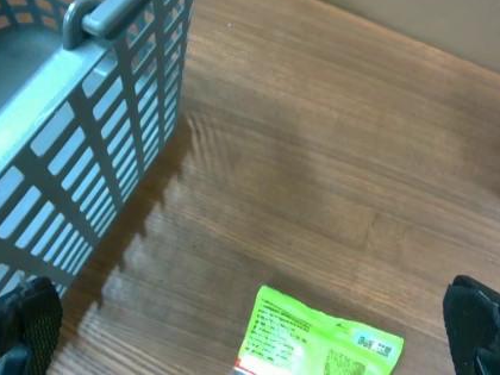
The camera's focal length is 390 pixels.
How far is the pale green printed packet from me, looking through this camera? (Unit: millimeters) Answer: 342 mm.
Move the end effector until it points at the pale green printed packet — how far in each direction, sideways and vertical? (Unit: millimeters) Answer: 41 mm to the right and 224 mm down.
